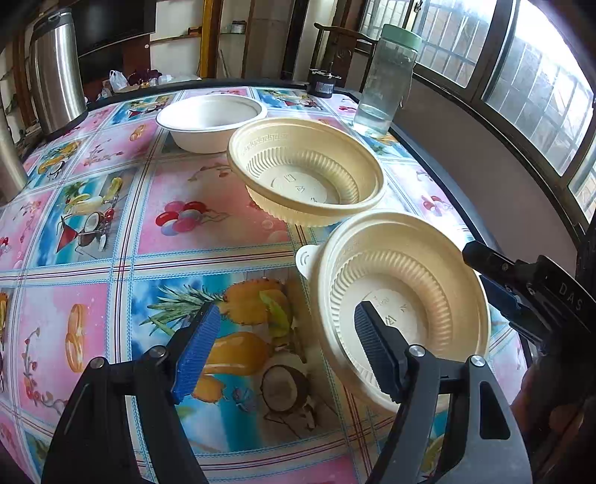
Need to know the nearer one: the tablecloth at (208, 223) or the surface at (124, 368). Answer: the surface at (124, 368)
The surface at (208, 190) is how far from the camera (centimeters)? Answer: 20.7 centimeters
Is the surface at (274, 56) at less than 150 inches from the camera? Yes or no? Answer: yes
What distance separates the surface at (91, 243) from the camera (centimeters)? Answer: 15.1 centimeters
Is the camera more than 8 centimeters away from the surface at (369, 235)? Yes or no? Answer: yes
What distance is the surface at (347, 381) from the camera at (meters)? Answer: 0.087 meters
